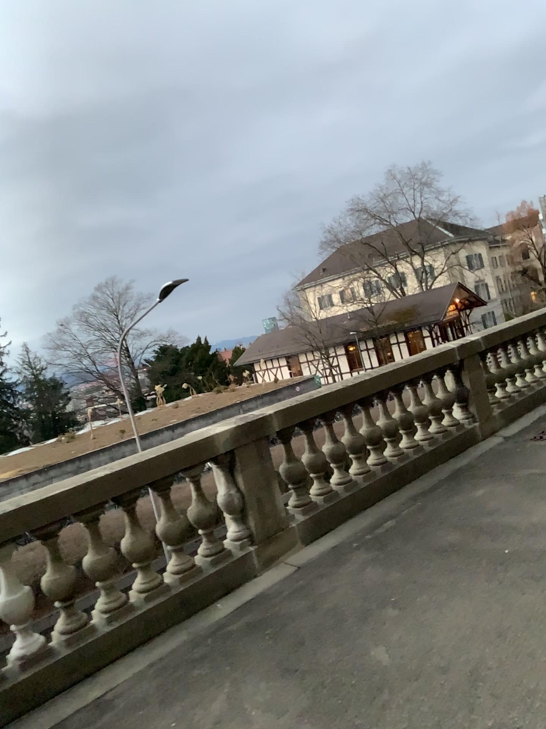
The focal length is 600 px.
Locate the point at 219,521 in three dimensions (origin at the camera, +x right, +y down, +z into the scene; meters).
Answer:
(-0.37, 1.16, 4.24)

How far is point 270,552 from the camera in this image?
440 cm

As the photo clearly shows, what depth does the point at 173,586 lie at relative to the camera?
387 cm

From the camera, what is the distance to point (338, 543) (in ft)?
14.6

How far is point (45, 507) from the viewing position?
11.2 feet

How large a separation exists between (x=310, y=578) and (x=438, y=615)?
43.5 inches

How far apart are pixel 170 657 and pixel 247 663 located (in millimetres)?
540

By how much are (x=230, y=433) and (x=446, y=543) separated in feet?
5.32

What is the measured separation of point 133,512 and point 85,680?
3.08 ft

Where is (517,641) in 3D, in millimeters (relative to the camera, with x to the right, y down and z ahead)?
(1074, 1239, 2629)

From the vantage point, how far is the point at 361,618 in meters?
3.21

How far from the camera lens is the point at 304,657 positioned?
2.96 metres

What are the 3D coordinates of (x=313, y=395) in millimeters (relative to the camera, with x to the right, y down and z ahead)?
(336, 320, 4910)

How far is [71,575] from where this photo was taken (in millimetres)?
3504

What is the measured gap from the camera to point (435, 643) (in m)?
2.78

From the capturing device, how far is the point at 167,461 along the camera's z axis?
4.00 metres
